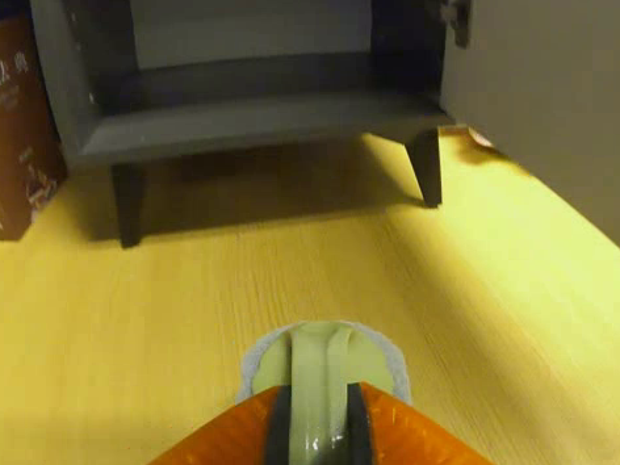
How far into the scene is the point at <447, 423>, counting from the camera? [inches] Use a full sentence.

The z-distance from the camera to the point at <447, 423> is 9.8 inches.

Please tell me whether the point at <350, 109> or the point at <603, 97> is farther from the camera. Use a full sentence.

Of the point at <350, 109> and the point at <603, 97>, the camera is farther from the point at <350, 109>.

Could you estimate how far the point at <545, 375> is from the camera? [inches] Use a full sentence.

The estimated depth of the point at <545, 375> from the camera is 10.6 inches.

